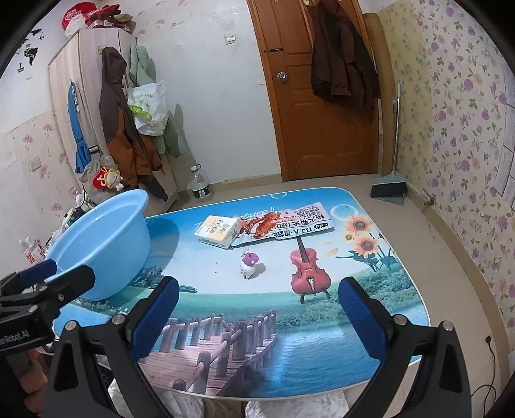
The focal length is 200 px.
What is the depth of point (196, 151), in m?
1.597
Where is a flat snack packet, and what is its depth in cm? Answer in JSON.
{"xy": [289, 222], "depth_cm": 31.3}
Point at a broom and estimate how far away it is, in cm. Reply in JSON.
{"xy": [391, 189], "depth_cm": 118.6}
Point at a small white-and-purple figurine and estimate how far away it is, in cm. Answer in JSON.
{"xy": [248, 264], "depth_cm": 22.6}
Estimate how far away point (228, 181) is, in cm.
174.9
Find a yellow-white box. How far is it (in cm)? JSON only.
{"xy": [219, 230], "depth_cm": 29.3}
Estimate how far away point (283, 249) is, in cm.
27.3
